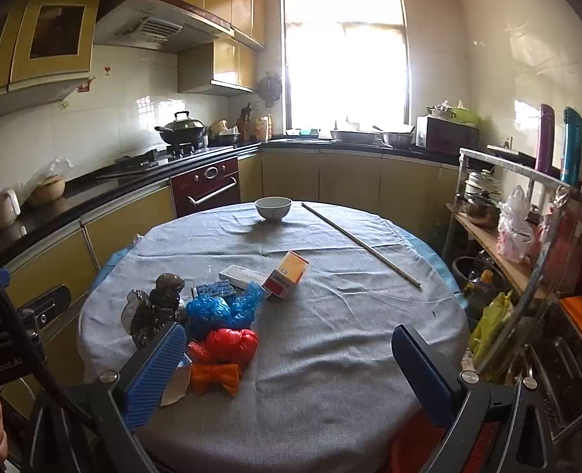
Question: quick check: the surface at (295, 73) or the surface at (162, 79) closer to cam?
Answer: the surface at (162, 79)

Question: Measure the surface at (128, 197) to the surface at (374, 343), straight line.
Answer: Estimated: 838 mm.

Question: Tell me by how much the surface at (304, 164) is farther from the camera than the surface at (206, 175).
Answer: That's about 572 mm.

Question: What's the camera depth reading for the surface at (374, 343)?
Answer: 340 mm.

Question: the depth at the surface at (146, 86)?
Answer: Approximately 1196 mm.

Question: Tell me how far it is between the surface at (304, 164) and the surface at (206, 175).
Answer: I get 791 mm.

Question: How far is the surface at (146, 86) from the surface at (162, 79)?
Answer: ~170 mm

